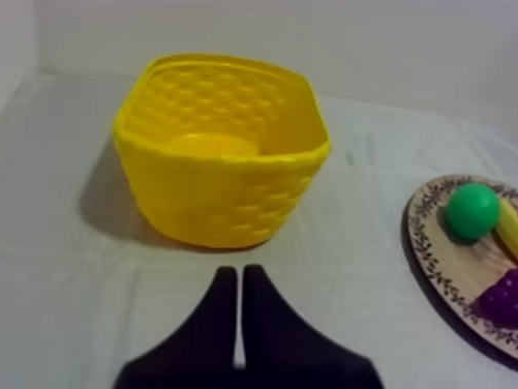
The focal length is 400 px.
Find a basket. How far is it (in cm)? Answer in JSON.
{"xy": [220, 137], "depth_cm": 53.6}
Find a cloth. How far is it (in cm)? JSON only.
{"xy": [39, 287], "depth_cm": 32.5}
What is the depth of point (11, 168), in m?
0.452
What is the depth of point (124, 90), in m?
0.637
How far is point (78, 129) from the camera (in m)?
0.532
